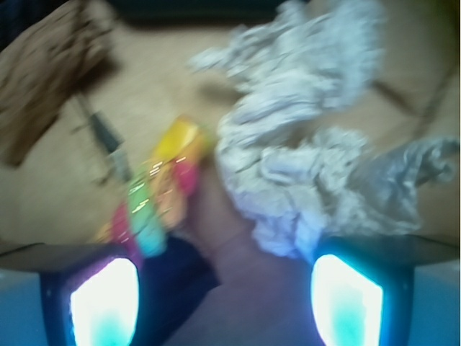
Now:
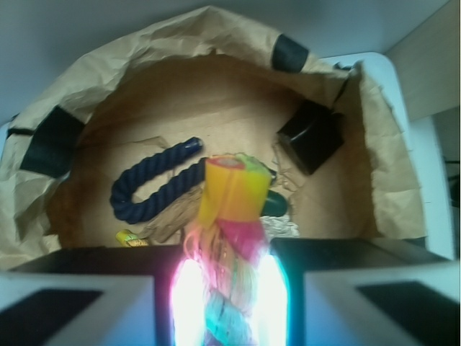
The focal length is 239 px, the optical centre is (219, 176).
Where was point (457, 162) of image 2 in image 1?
out of view
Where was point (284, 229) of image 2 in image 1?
[346, 11]
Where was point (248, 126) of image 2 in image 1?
out of view
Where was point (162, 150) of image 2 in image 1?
out of view
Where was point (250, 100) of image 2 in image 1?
out of view
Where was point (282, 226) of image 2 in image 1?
[338, 6]
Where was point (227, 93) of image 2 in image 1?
out of view
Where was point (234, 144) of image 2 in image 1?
out of view
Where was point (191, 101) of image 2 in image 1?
out of view
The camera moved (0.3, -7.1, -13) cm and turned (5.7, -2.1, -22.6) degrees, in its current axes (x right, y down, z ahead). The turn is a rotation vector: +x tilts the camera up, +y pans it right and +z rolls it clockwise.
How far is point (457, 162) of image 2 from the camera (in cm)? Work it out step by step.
Same point in image 1: out of view, so can't triangulate
Depth ≈ 21.7 cm
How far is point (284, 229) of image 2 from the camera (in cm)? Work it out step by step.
Same point in image 1: (346, 11)
Lens distortion: too large to triangulate
Depth ≈ 20.3 cm
